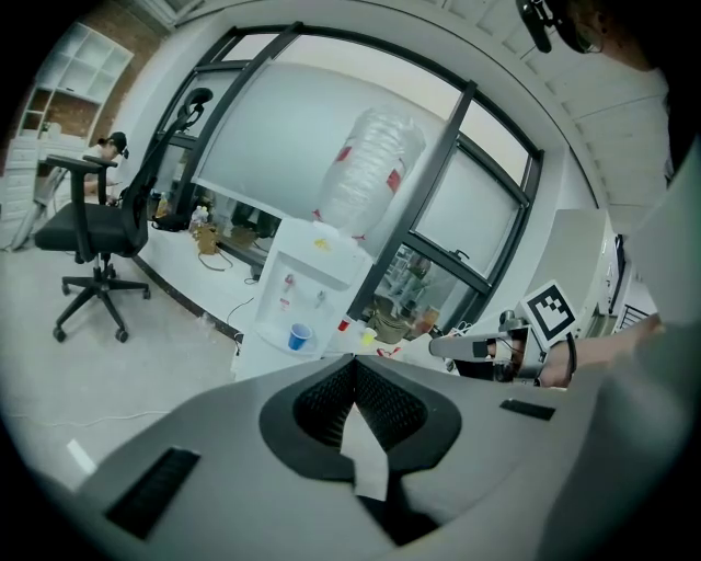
What's the z-distance of the point at [268, 329] from the camera?
[A] 0.549 m
[B] 1.140 m
[C] 2.367 m
=> A
Tell me how far into the scene the point at [348, 219] sits, measured from the camera.
[A] 0.502 m
[B] 0.334 m
[C] 0.222 m
=> A
how far away is the point at [271, 225] from the camera in this shot
[A] 1.092 m
[B] 0.627 m
[C] 1.903 m
=> A
Tell me the distance from the viewpoint to the point at [274, 323].
[A] 3.072 m
[B] 1.743 m
[C] 0.989 m
[D] 0.561 m
=> D
What's the length of the vector from the point at [268, 329] to the point at [252, 209]?
[A] 0.383 m
[B] 0.957 m
[C] 0.606 m
=> B
which is nearer, the point at [252, 209] or the point at [283, 250]
[A] the point at [252, 209]
[B] the point at [283, 250]
=> B
